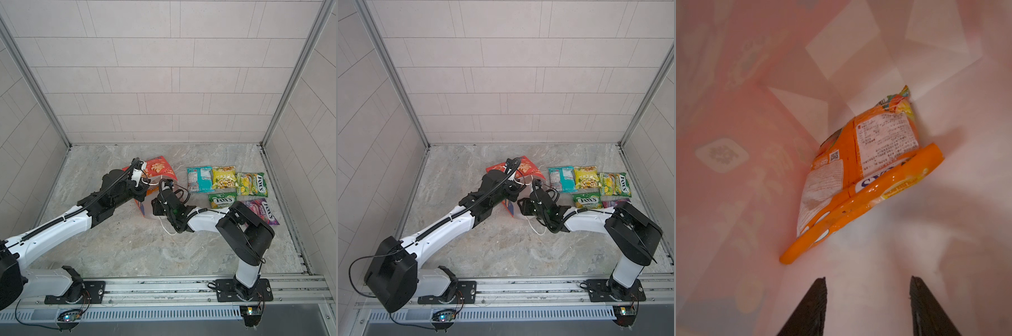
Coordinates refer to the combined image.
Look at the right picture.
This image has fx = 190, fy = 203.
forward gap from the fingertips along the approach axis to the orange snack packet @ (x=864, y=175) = 3 in
